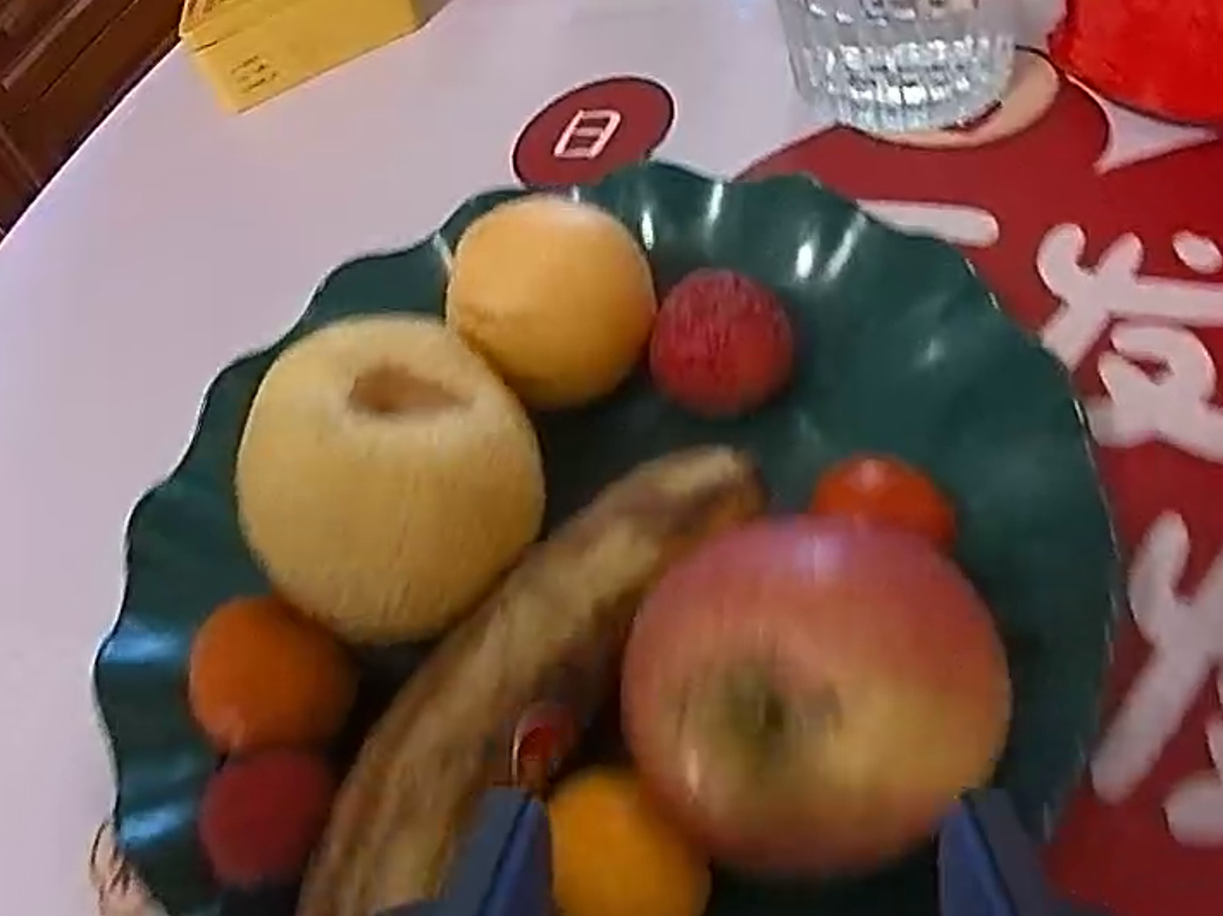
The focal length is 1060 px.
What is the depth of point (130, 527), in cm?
24.8
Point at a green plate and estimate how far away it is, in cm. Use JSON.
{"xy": [917, 371], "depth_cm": 24.6}
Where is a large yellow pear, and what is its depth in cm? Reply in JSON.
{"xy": [391, 495], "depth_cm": 19.5}
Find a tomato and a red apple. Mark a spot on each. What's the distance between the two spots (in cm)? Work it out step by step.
Tomato: pixel (870, 486), depth ~ 22.2 cm
Red apple: pixel (812, 674), depth ~ 16.4 cm
Gap in the image plane ~ 3.6 cm
Depth gap = 22.2 - 16.4 = 5.8 cm
Distance = sqrt(gap in the image plane**2 + depth gap**2) = sqrt(3.6**2 + 5.8**2) = 6.8 cm
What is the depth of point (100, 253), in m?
0.373
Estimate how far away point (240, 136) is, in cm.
39.5
